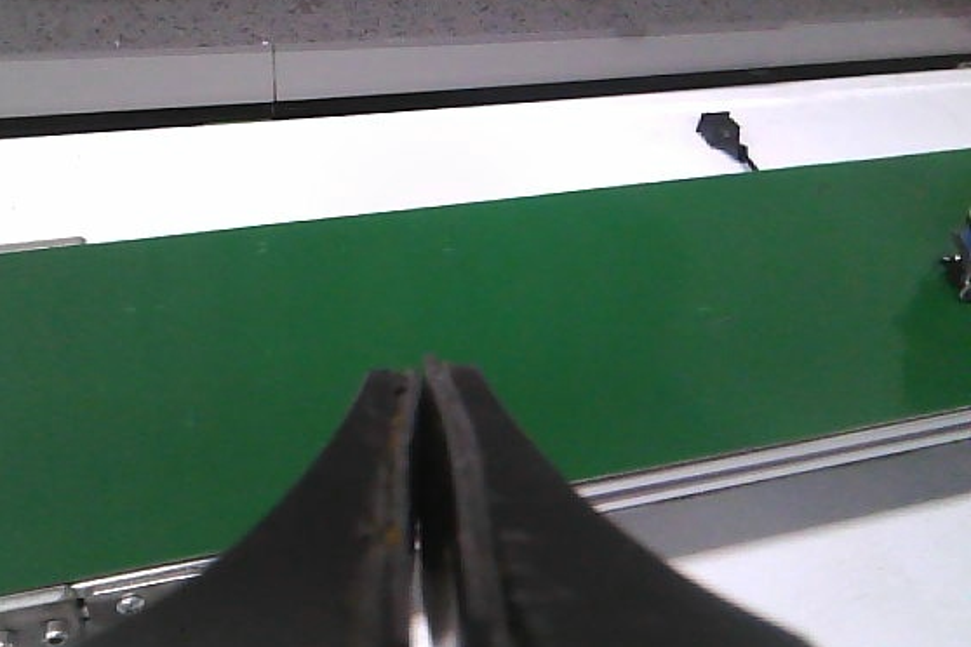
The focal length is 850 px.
Camera view: the green conveyor belt left or right of the gripper? Reply in plain English. With respect to the fingers, the green conveyor belt is located on the left.
Tell me how much farther the gripper must advance to line up with the green conveyor belt. Answer in cm. Round it. Reply in plain English. Along where the gripper points, the separation between its tips and the green conveyor belt is 17cm.
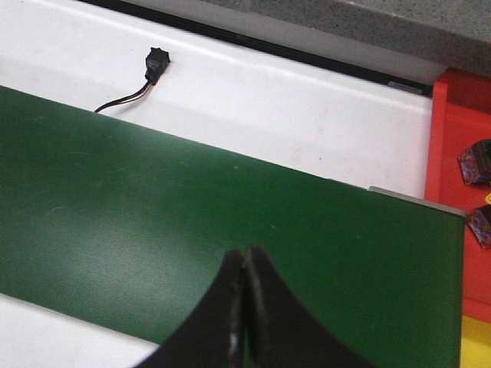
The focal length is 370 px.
Camera view: the green conveyor belt left or right of the gripper? Reply in plain English. With respect to the fingers, the green conveyor belt is located on the left.
Tell me how much farther the gripper must advance to line up with the green conveyor belt. Answer in cm. Round it. Reply in plain English. Along where the gripper points, the separation between its tips and the green conveyor belt is 15cm.
